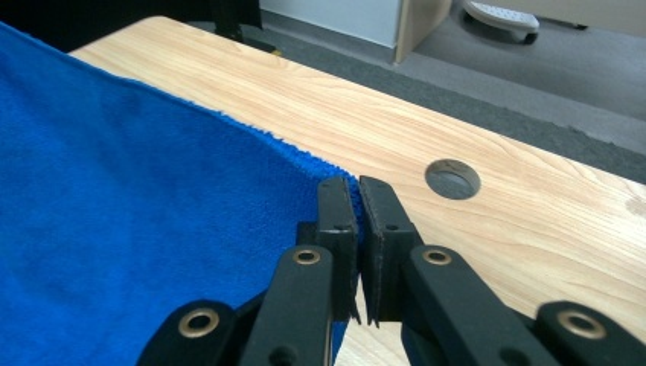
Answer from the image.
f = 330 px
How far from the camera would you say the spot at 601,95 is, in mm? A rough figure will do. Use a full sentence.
The spot at 601,95 has a depth from the camera of 1294 millimeters.
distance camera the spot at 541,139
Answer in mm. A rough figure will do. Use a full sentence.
The camera's distance to the spot at 541,139 comes out to 1151 millimeters.
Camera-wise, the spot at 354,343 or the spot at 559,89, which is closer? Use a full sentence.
In the comparison between the spot at 354,343 and the spot at 559,89, the closer to the camera is the spot at 354,343.
